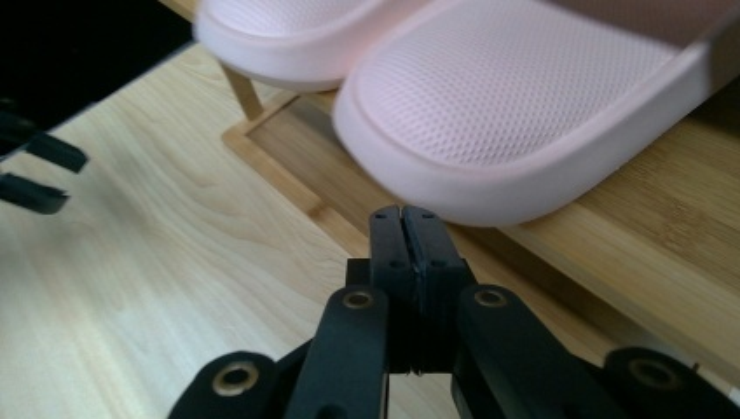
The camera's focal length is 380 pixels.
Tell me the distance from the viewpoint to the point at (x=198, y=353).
The camera is 11.9 in from the point at (x=198, y=353).
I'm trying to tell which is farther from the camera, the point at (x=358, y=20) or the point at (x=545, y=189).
That's the point at (x=358, y=20).
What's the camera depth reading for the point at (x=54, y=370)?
It's about 12.1 in away.
